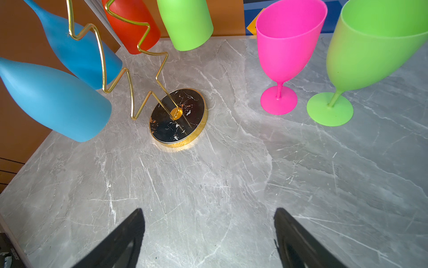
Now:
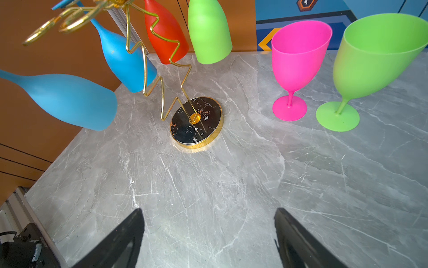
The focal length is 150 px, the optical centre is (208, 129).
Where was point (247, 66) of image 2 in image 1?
[234, 52]
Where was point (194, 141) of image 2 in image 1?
[175, 139]
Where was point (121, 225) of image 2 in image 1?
on the gripper
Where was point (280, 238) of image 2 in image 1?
on the gripper
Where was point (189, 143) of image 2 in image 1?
[169, 142]
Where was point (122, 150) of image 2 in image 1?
[99, 150]
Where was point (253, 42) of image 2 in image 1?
[241, 25]
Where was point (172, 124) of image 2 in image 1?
[152, 120]
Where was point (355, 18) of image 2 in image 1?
out of view
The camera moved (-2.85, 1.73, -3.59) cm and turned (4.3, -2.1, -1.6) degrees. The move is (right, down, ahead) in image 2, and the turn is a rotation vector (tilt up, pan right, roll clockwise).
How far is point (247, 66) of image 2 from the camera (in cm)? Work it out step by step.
In image 1: (234, 52)
Lens distortion: small, but non-square pixels can throw off triangulation
Estimated depth ≈ 49.8 cm
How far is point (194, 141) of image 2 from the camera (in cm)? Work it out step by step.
In image 1: (175, 139)
Lens distortion: small
With the camera's turn undone = (175, 139) rotated by (-4.3, 2.1, 1.6) degrees = (180, 149)
Shift in x = 180 - 194 = -14 px
Pixels from centre = 180 - 208 = -28 px
Depth = (focal length * move right - pixels from centre * move ahead) / shift = (150 * (-2.85) - (-28) * (-3.59)) / (-14) = (-427.5 - 100.52) / (-14) = -528.02 / (-14) = 37.7 cm
